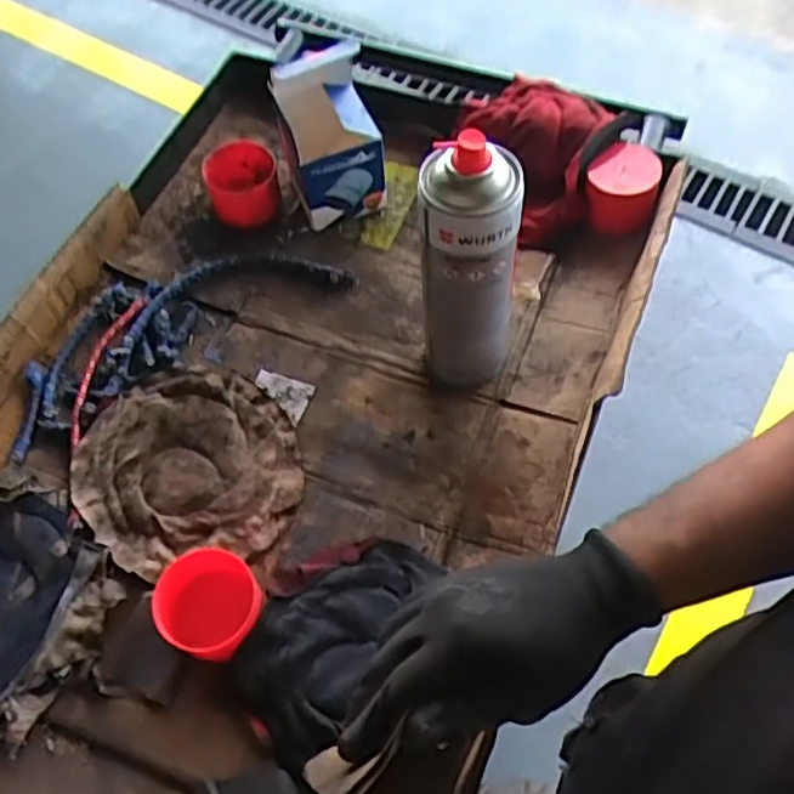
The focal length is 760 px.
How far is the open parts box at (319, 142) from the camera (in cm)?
69.6
